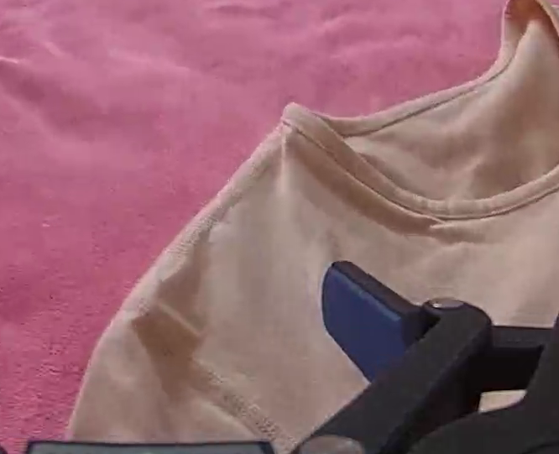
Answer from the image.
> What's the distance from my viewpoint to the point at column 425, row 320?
Around 0.11 m
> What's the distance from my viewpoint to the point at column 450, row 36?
Around 0.32 m
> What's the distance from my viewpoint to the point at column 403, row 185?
Around 0.24 m
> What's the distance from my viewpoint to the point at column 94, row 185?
Around 0.23 m
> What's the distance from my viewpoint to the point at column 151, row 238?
Around 0.21 m
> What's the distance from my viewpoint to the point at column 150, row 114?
Around 0.26 m
